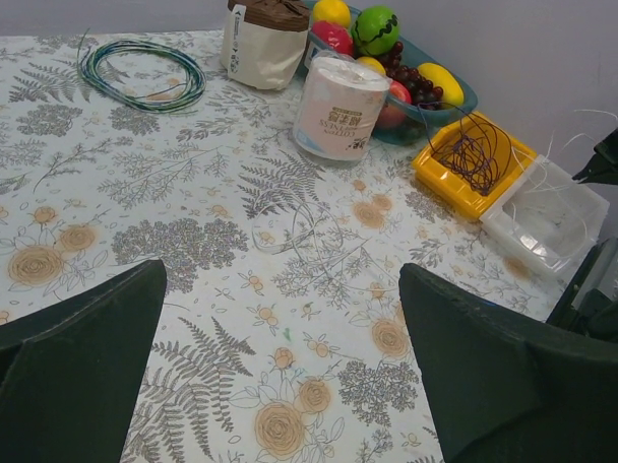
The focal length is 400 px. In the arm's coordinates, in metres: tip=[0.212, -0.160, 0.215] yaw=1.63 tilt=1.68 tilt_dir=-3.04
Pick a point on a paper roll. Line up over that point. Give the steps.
Paper roll: at (344, 96)
Where the gripper would land: (192, 439)
Gap right in the picture ≈ 0.103 m
Gap up in the picture ≈ 0.367 m
Picture right, in the arm's axes = (cos(yaw), sin(yaw)) = (cos(1.63), sin(1.63)) = (-0.059, 0.998)
Picture up, in the arm's axes = (-sin(yaw), cos(yaw)) = (-0.998, -0.059)
Move = gap right * picture right + gap up * picture up = 0.103 * (-0.059, 0.998) + 0.367 * (-0.998, -0.059) = (-0.372, 0.081) m
Target = tip + move = (0.212, -0.160) + (-0.372, 0.081) = (-0.160, -0.079) m
Length of the move = sqrt((-0.372)^2 + 0.081^2) = 0.381 m
Lined up to begin with (within 0.02 m)? 0.381 >= 0.02, so no
